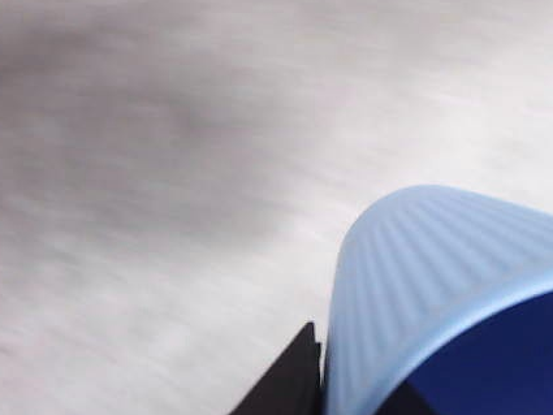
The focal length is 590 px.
Could you work out the distance between the lifted cup near (x=471, y=319) and point (x=296, y=64) (inches)? Leave out the unit.
=> 6.7
Compute the depth difference, point (x=407, y=99) minus the lifted cup near (x=471, y=319). Answer in inches. Leave out the unit.
=> 7.2
Along the viewing direction, how far away is point (x=361, y=64) (inches)? Leave out the unit.
=> 9.9
Relative to the camera, is point (x=59, y=236) nearer than point (x=296, y=64)? (Y/N)
=> Y.
Point (x=201, y=214) is how far from the camera (inches)? Leave out the unit.
=> 8.9
Is the gap between the camera and point (x=63, y=354) smaller than 5 in? (Y/N)
=> N.
